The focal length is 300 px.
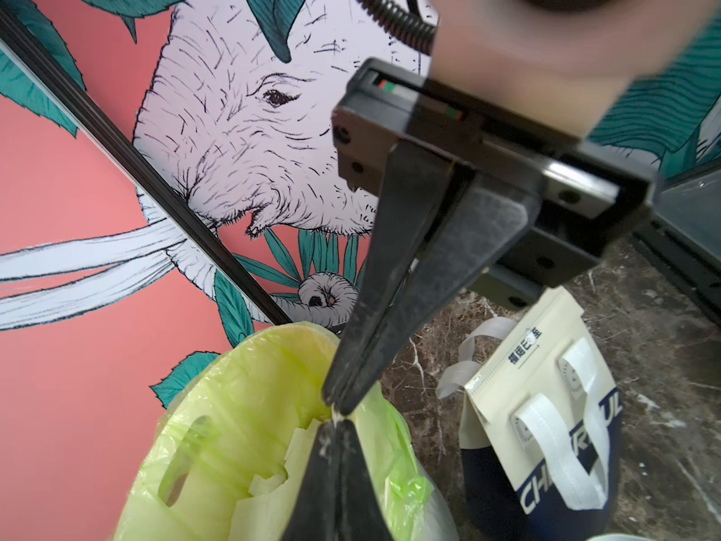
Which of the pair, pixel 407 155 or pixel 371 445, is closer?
pixel 407 155

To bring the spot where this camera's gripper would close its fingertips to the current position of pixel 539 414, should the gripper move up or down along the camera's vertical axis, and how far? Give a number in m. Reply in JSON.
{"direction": "down", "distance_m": 0.043}

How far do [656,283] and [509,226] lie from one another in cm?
55.9

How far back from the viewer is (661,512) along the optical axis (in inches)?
13.55

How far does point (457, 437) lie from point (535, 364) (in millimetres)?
292

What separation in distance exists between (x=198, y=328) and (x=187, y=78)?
437 mm

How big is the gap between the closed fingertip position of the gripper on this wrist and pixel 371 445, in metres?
0.14

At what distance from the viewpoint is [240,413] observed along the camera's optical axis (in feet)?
1.26

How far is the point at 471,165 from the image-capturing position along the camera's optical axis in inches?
3.64

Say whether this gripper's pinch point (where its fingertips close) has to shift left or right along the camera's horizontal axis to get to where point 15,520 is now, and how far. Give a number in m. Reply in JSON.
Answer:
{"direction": "left", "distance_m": 0.377}

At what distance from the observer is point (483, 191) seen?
0.09m

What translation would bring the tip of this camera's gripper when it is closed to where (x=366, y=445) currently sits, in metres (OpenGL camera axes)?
(0.012, -0.064, -0.116)

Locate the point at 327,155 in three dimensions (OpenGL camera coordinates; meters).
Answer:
(-0.065, 0.202, -0.557)

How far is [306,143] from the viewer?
1.782ft

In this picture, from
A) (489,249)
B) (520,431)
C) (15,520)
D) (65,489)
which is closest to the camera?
(489,249)

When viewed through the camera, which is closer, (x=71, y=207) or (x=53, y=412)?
(x=53, y=412)

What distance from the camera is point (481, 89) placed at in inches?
3.81

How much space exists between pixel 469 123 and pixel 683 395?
1.592 ft

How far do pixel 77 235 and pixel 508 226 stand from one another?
62.4cm

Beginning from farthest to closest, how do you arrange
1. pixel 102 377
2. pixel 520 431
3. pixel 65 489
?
pixel 102 377 > pixel 65 489 > pixel 520 431

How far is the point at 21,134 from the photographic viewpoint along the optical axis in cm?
42.1

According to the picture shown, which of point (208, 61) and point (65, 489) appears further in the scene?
point (208, 61)

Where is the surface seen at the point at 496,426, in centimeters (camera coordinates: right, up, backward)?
(9.4, -10.3, -22.7)

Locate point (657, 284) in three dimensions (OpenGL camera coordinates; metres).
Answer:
(0.429, -0.018, -0.489)

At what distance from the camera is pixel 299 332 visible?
1.094 feet

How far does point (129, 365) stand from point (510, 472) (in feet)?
1.76

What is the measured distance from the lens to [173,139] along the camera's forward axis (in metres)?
0.54
